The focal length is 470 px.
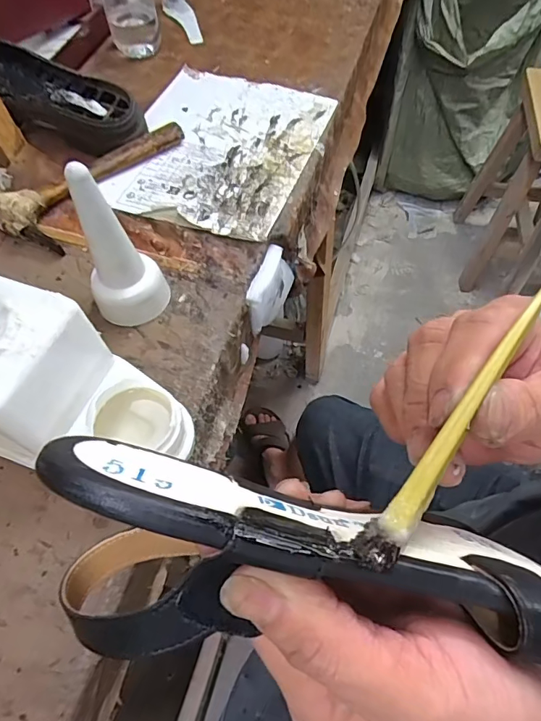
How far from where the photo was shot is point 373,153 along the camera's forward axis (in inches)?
55.18

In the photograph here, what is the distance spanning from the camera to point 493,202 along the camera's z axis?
1.421 meters

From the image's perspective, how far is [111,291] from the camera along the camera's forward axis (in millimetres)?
460

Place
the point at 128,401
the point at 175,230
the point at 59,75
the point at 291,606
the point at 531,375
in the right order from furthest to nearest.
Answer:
the point at 59,75 → the point at 175,230 → the point at 128,401 → the point at 531,375 → the point at 291,606

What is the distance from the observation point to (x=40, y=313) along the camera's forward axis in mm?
350

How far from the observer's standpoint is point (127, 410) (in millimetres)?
409

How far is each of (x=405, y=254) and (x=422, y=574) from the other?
54.22 inches

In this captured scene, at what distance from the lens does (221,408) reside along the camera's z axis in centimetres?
49.6

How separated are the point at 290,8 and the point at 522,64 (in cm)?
77.8

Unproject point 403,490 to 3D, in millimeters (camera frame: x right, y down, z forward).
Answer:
(39, 39, 133)

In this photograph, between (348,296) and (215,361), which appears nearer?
(215,361)

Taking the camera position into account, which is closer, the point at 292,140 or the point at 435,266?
the point at 292,140

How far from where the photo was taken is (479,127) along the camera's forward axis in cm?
132.4

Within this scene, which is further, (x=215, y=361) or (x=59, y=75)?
(x=59, y=75)

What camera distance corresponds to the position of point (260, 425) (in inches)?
43.57

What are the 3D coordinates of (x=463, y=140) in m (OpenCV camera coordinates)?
(0.564, -0.635, 1.338)

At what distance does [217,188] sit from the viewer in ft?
1.890

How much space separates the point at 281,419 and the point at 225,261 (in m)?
0.694

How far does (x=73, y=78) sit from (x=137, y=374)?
42.7cm

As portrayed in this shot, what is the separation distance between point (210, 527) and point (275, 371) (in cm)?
111.8

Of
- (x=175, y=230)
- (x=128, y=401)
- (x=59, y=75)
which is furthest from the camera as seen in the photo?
(x=59, y=75)

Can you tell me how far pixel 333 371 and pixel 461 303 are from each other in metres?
0.438

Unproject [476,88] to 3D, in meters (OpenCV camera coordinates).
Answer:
(0.558, -0.729, 1.247)
